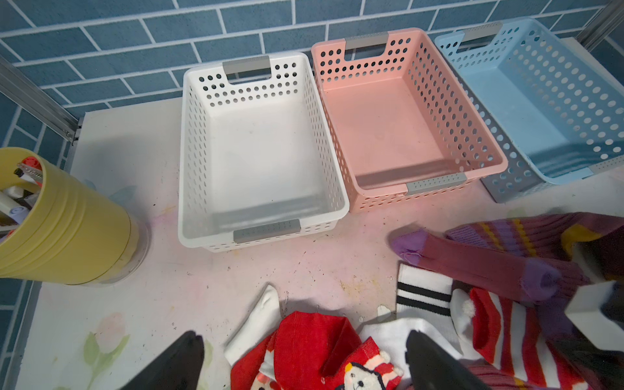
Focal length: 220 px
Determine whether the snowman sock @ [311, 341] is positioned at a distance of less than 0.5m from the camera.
Yes
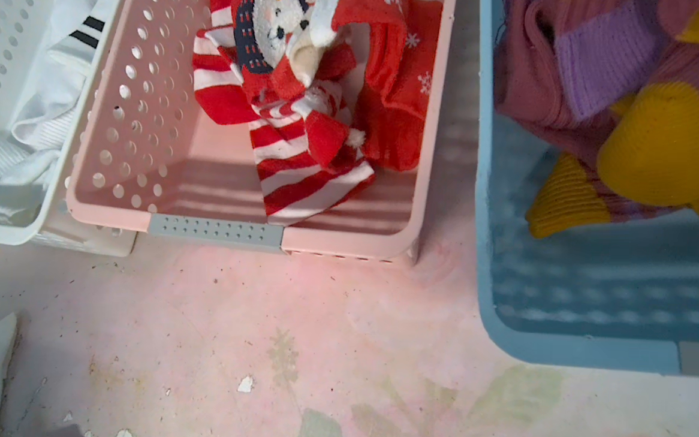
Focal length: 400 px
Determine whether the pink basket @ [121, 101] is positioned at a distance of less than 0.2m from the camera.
No
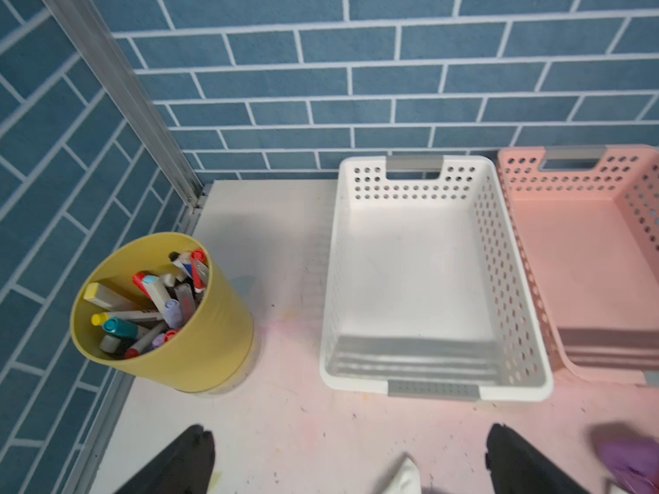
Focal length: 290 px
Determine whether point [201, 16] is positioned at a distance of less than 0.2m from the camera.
No
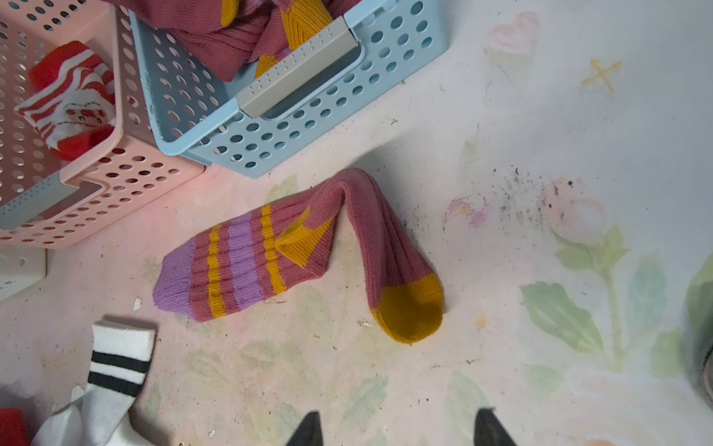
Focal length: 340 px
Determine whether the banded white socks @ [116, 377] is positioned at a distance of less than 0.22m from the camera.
No
